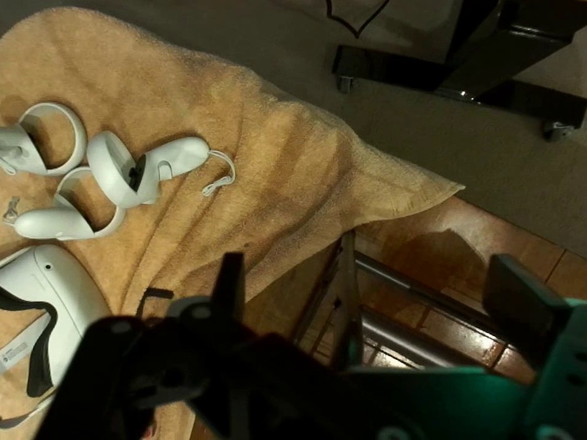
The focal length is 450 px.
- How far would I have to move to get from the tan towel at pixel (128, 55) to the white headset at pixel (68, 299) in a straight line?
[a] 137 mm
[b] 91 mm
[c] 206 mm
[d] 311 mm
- d
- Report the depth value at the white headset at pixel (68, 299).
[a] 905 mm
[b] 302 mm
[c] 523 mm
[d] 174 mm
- c
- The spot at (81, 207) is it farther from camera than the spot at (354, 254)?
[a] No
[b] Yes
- b
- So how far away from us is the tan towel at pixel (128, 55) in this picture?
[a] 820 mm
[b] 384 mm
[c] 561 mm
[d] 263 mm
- c
